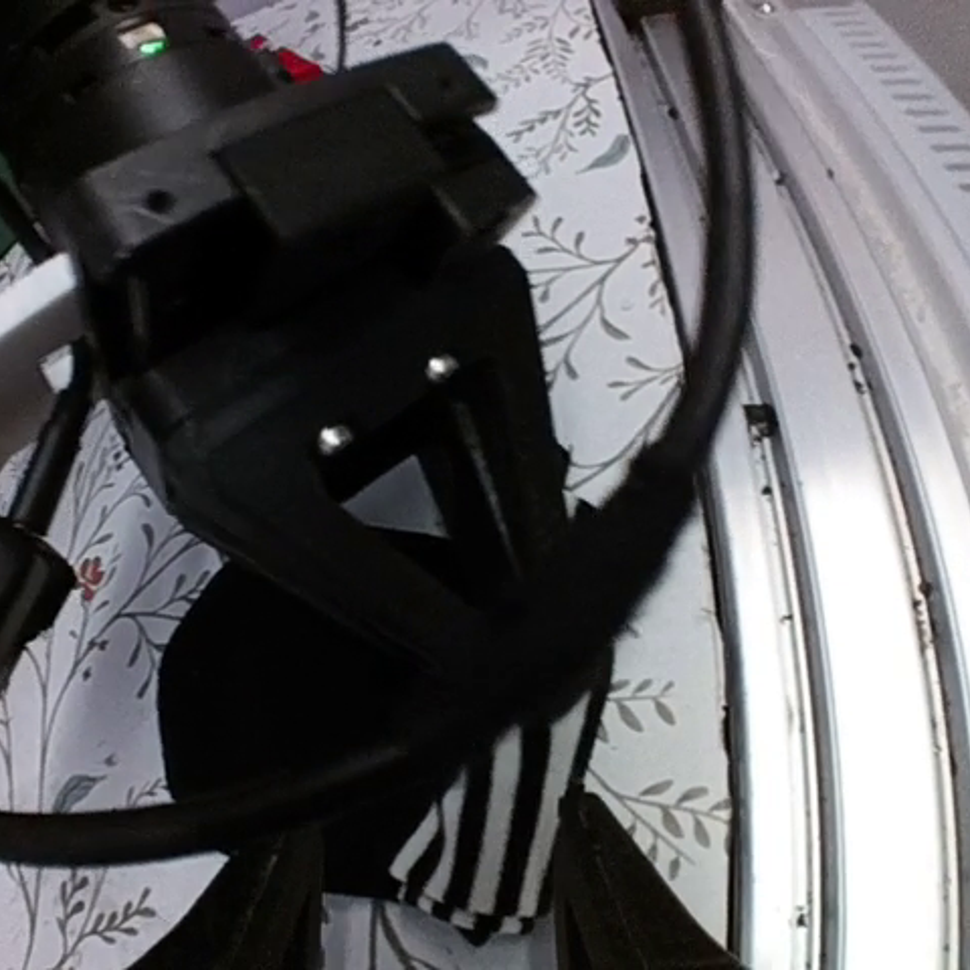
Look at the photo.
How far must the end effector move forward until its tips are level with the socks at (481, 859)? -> Approx. 1 cm.
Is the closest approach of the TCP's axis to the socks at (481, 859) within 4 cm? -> yes
